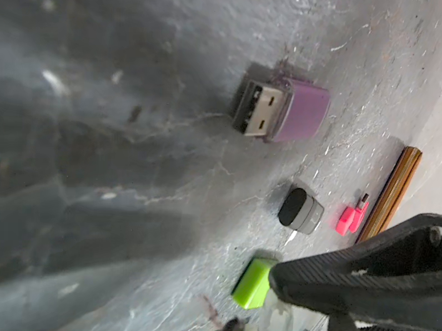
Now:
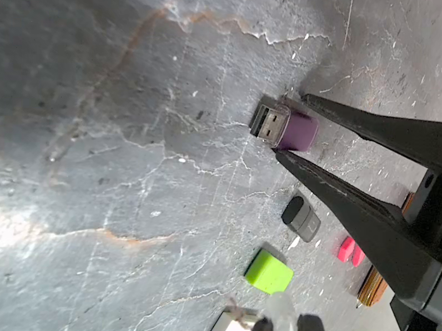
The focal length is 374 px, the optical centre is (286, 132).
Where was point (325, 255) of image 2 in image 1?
[324, 233]
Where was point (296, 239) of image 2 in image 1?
[293, 233]
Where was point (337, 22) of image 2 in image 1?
out of view
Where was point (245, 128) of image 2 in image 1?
[223, 120]
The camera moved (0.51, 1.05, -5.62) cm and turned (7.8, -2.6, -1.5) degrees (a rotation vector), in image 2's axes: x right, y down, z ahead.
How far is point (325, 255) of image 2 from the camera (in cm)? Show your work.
Match in image 1: (324, 233)
Lens distortion: small, but non-square pixels can throw off triangulation
Depth by eye: about 33.4 cm
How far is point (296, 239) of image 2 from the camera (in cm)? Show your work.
Match in image 1: (293, 233)
Lens distortion: small, but non-square pixels can throw off triangulation
Depth by eye: about 24.8 cm
